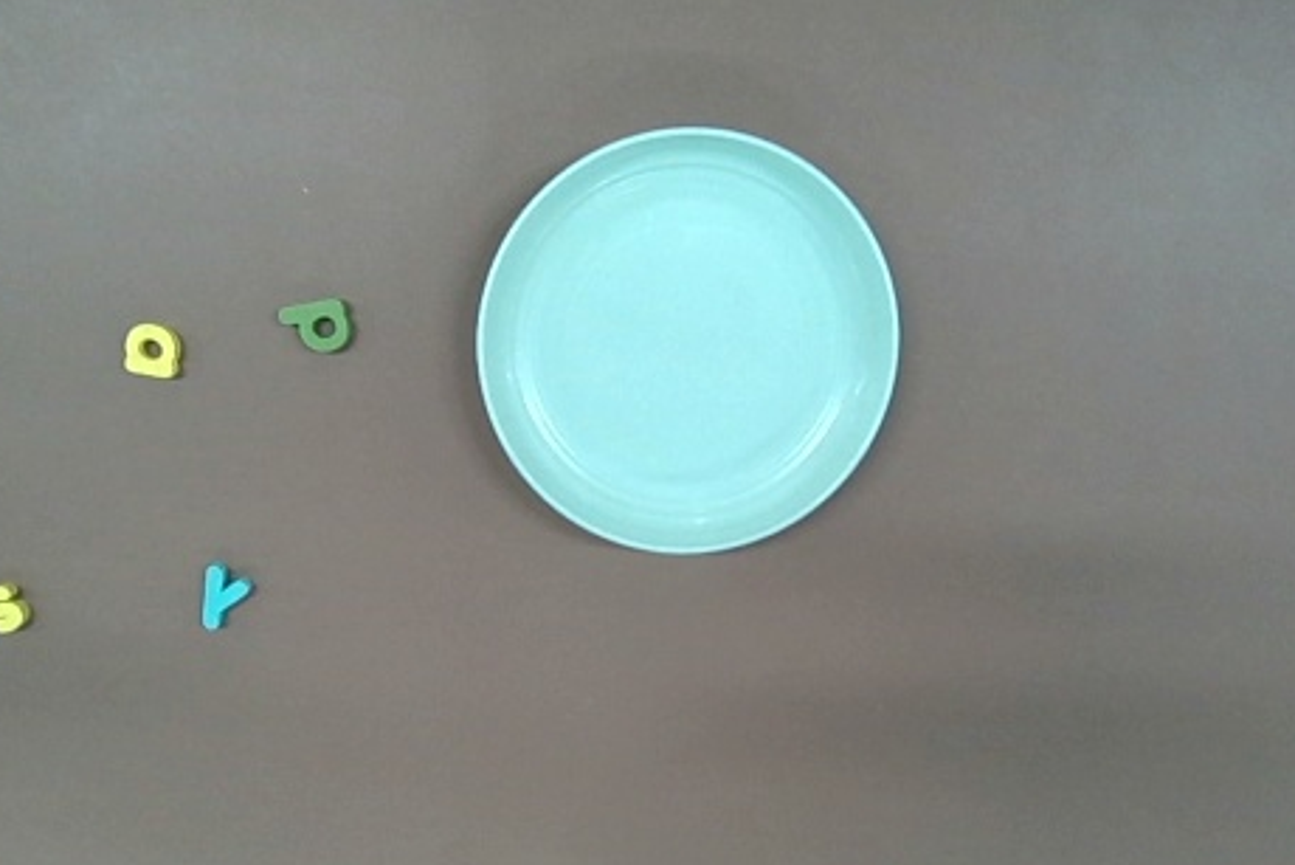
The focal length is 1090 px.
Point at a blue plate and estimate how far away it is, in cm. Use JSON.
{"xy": [685, 331], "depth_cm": 53.3}
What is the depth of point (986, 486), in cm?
55.4
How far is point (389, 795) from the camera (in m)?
0.600
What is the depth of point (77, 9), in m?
0.504
